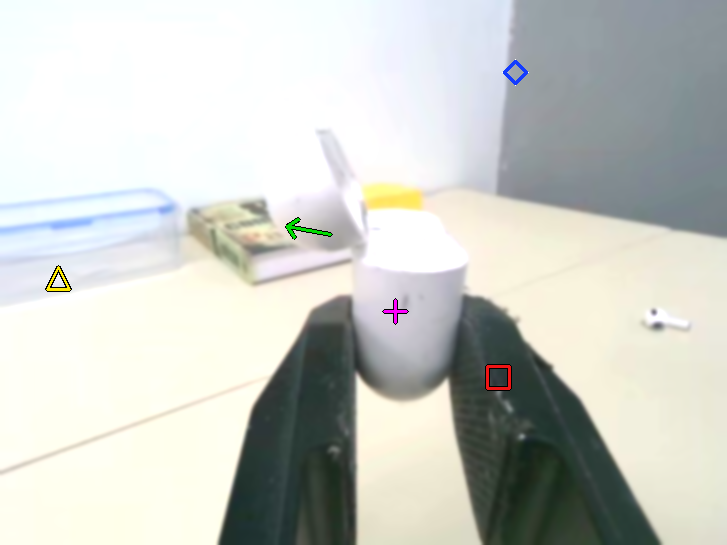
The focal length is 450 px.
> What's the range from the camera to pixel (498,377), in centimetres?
7
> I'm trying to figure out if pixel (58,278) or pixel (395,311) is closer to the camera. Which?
pixel (395,311)
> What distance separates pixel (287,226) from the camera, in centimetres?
8
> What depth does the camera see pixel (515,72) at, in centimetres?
85
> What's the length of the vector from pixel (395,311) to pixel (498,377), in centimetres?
2
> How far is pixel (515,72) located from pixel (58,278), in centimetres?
83
